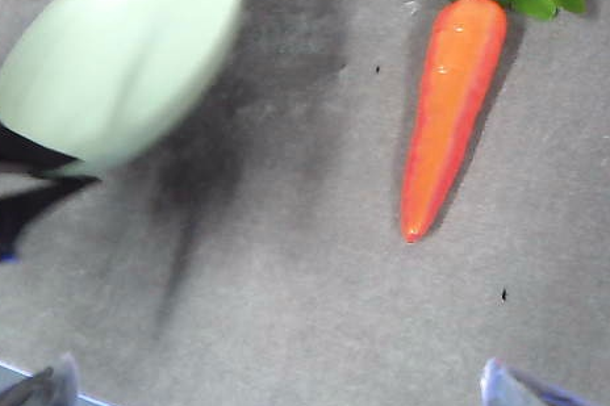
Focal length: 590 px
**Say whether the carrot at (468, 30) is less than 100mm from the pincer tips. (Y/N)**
N

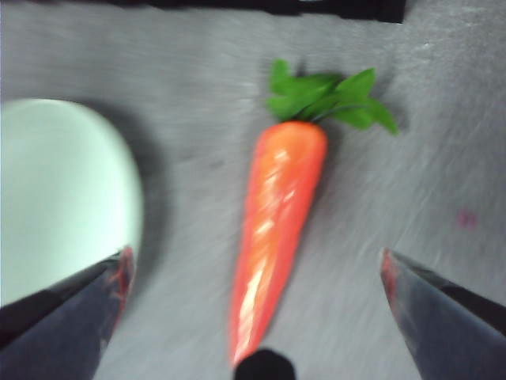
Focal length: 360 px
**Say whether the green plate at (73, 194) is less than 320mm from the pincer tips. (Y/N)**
Y

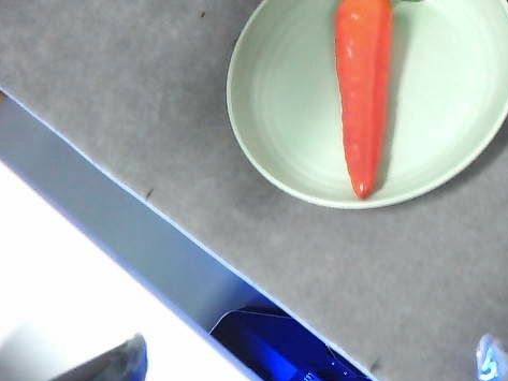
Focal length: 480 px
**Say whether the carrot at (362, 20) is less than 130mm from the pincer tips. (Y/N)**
N

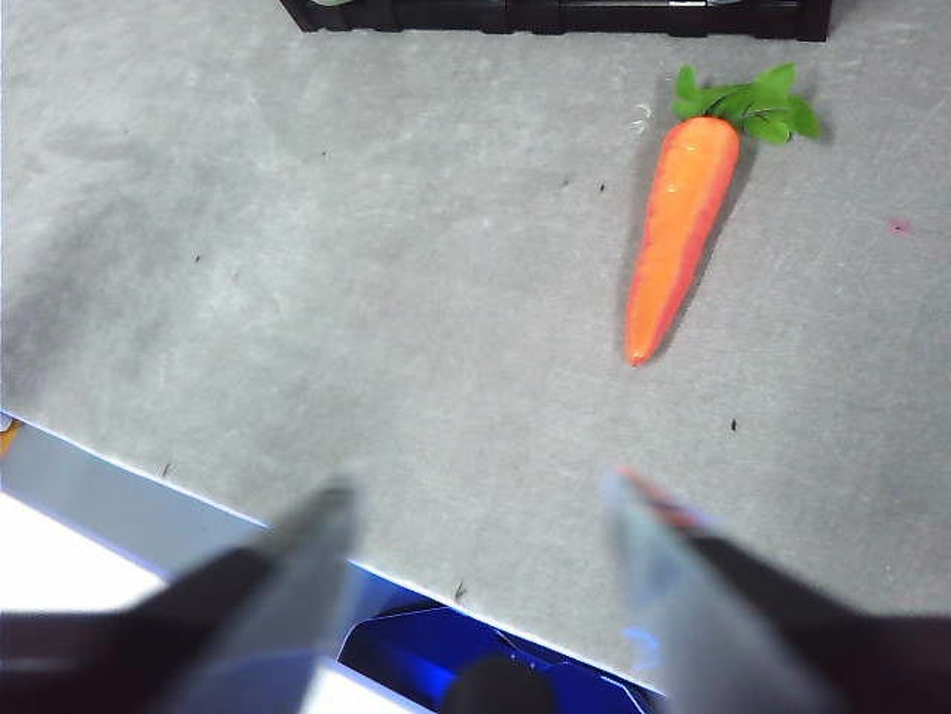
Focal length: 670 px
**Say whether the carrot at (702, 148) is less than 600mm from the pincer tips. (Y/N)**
Y

